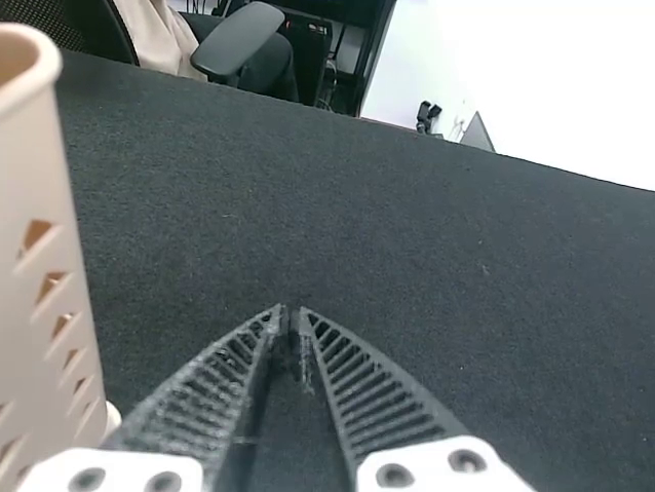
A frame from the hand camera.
Of point <103, 426> and point <115, 303>, the more remote from the camera is point <115, 303>.
Of point <21, 475> and point <379, 247>, the more remote from the camera is point <379, 247>.
Of point <333, 176> and point <354, 26>, the more remote from the camera is point <354, 26>.
The depth at point <410, 54> is 189.2 cm.
